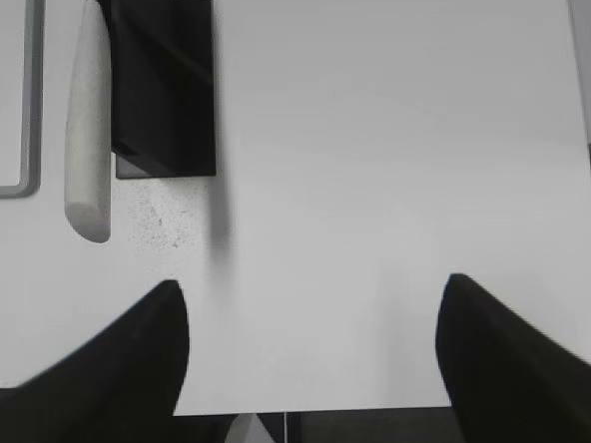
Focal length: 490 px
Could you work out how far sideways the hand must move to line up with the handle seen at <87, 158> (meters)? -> Should be 0.112 m left.
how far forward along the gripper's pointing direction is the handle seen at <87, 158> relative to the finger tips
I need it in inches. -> 5.5 in forward.
